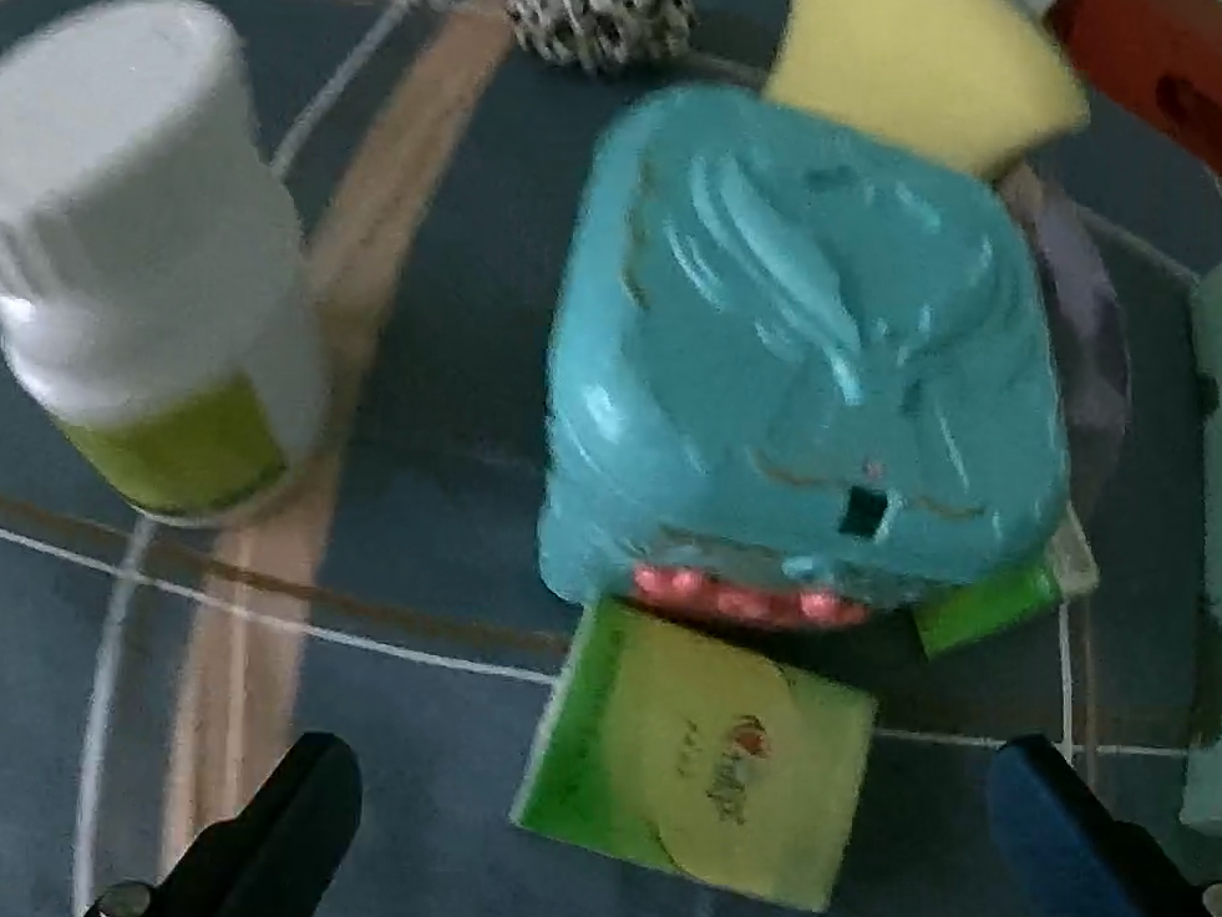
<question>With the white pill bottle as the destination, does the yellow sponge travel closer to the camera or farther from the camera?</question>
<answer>Closer</answer>
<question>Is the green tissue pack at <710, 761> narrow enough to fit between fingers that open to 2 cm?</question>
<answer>No</answer>
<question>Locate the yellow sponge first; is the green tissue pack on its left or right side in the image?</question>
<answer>Left</answer>
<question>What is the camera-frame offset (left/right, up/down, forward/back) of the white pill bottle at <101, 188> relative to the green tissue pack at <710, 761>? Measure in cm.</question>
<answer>Left 7.5 cm; up 8.4 cm; back 7.2 cm</answer>
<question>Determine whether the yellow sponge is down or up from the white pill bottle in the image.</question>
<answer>Up</answer>
